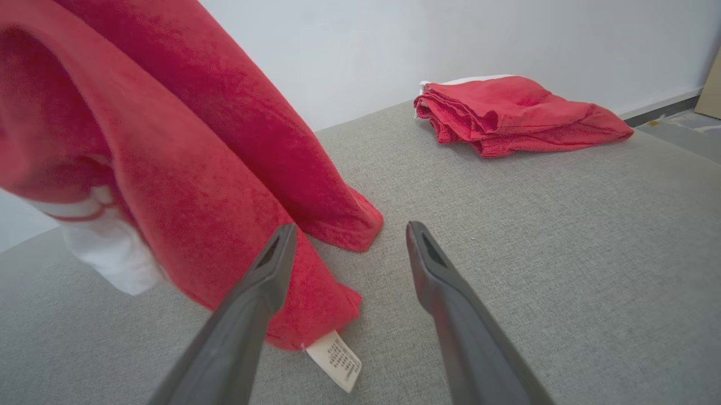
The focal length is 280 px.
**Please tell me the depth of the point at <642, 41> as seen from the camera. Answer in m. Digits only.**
0.621

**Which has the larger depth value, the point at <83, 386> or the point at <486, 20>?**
point at <486, 20>

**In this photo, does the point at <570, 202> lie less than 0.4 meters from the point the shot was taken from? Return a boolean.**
True

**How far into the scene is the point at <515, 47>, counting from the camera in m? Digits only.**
0.600

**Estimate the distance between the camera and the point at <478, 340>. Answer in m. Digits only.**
0.062

